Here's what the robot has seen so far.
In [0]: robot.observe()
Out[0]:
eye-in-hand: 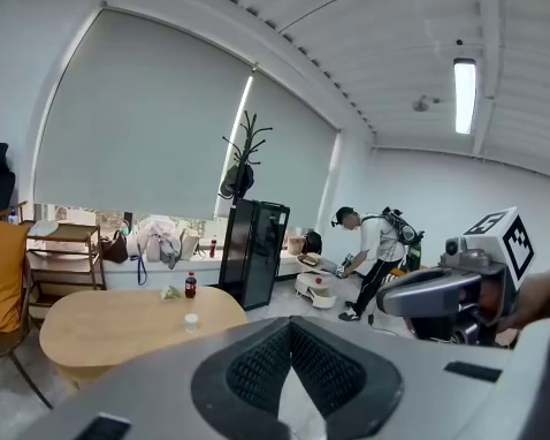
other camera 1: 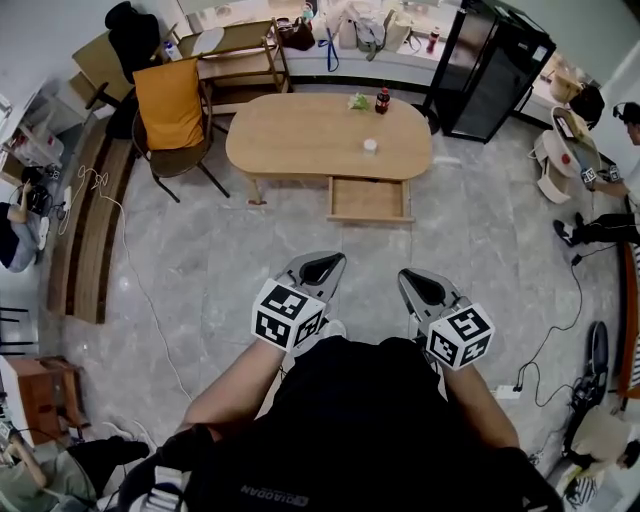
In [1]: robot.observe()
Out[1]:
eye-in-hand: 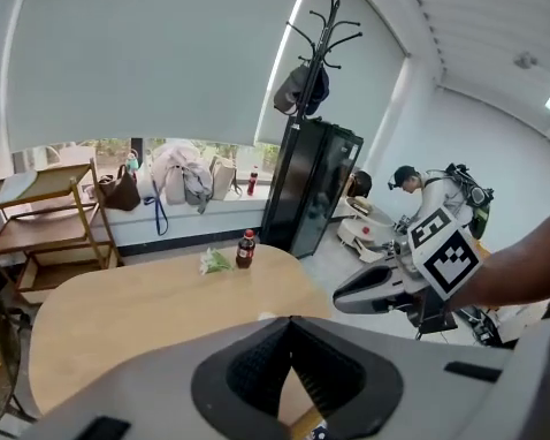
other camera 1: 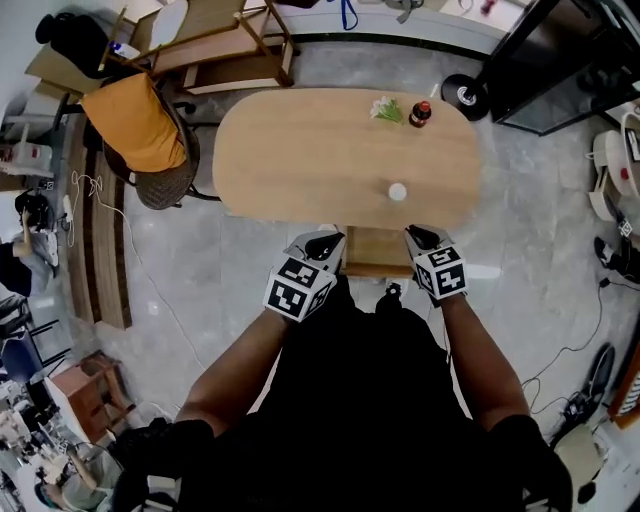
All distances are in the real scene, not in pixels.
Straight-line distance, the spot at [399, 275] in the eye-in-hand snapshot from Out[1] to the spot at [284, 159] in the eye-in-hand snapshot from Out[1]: 0.88m.
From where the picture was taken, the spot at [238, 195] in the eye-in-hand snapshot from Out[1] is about 1.33m away.
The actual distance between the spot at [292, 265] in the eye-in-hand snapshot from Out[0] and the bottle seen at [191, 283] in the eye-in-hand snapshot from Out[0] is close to 1.69m.
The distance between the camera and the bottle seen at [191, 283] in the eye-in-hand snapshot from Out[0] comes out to 0.89m.
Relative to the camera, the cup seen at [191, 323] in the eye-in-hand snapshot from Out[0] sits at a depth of 0.65m.
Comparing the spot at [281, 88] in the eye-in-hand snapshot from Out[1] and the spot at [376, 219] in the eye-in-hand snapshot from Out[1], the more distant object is the spot at [376, 219] in the eye-in-hand snapshot from Out[1].
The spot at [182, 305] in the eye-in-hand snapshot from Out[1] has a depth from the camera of 0.45m.
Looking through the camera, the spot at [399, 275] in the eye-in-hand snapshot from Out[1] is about 0.19m away.
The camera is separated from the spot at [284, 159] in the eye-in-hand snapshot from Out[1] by 0.95m.
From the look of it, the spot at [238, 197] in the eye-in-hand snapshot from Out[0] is 1.37m from the camera.
